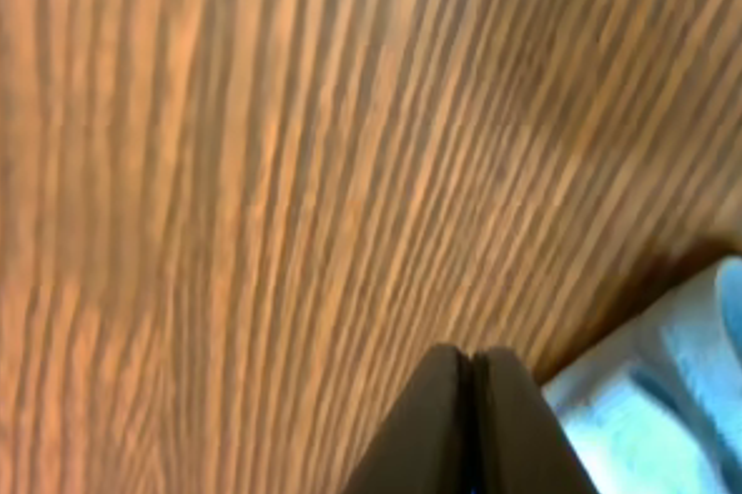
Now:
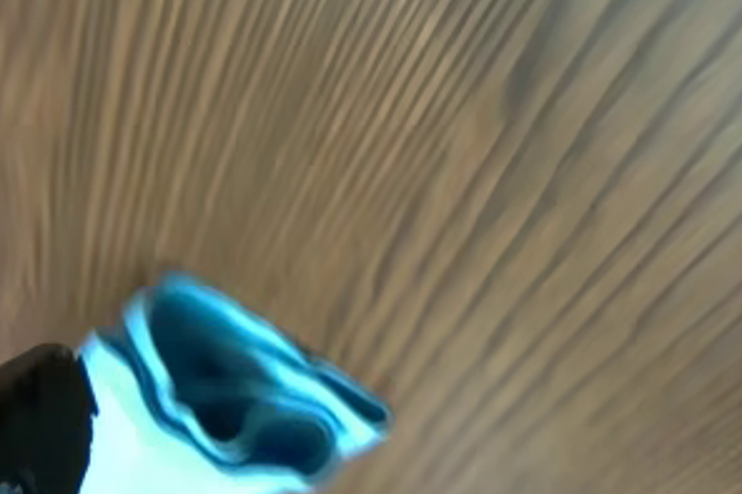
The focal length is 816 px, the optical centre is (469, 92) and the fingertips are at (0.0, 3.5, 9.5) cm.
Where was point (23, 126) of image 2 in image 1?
[126, 400]
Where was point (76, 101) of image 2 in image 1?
[178, 371]
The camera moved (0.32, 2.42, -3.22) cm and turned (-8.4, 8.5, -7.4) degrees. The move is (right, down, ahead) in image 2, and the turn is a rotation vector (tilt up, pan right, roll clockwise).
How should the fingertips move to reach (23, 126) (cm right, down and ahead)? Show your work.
Match in image 1: (126, 400)
Lens distortion: small
Without the rotation = (126, 400) rotated by (8.4, -8.5, 7.4) degrees = (-41, 233)
Parallax in y = 233 - 126 = 107 px
Pixels from centre = 233 - 92 = 141 px
Depth = (focal length * move down - pixels from centre * move ahead) / parallax = (816 * 2.42 - 141 * (-3.22)) / 107 = (1974.72 - (-454.02)) / 107 = 2428.74 / 107 = 22.7 cm
Right of the camera = (x - centre x) * depth / focal length = (23 - 469) * 22.7 / 816 = -12.4 cm
Down from the camera = (y - centre y) * depth / focal length = (126 - 92) * 22.7 / 816 = 0.9 cm
From the fingertips = (right, down, depth) - fingertips = (-12.4, 0.9, 22.7) - (0.0, 3.5, 9.5) = (-12.4, -2.6, 13.2) cm
Between the fingers? no
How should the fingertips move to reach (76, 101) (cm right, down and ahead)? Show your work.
Match in image 1: (178, 371)
Lens distortion: small
Without the rotation = (178, 371) rotated by (8.4, -8.5, 7.4) degrees = (19, 209)
Parallax in y = 209 - 101 = 108 px
Pixels from centre = 209 - 92 = 117 px
Depth = (focal length * move down - pixels from centre * move ahead) / parallax = (816 * 2.42 - 117 * (-3.22)) / 108 = (1974.72 - (-376.74)) / 108 = 2351.46 / 108 = 21.8 cm
Right of the camera = (x - centre x) * depth / focal length = (76 - 469) * 21.8 / 816 = -10.5 cm
Down from the camera = (y - centre y) * depth / focal length = (101 - 92) * 21.8 / 816 = 0.2 cm
From the fingertips = (right, down, depth) - fingertips = (-10.5, 0.2, 21.8) - (0.0, 3.5, 9.5) = (-10.5, -3.3, 12.3) cm
Between the fingers? no
